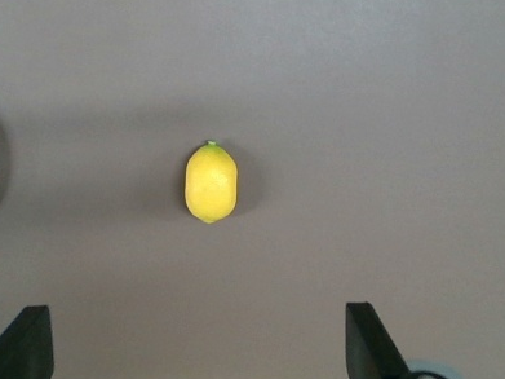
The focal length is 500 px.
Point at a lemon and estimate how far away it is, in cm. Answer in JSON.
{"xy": [211, 166], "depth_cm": 55.1}
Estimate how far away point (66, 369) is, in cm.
64.8
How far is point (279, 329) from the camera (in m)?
0.636
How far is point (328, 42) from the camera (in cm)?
57.8
